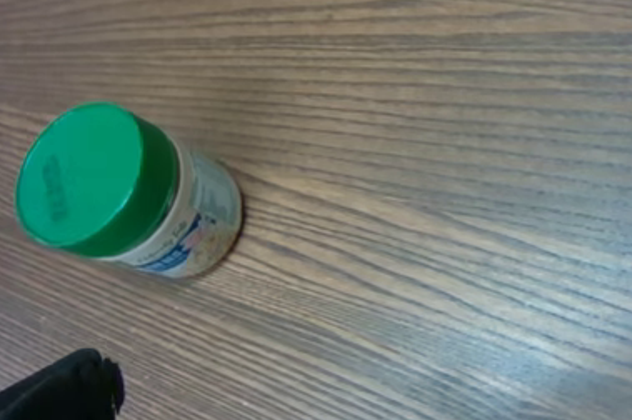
width of the jar in scene (meters) ... 0.06
the jar camera distance (meters) ... 0.22
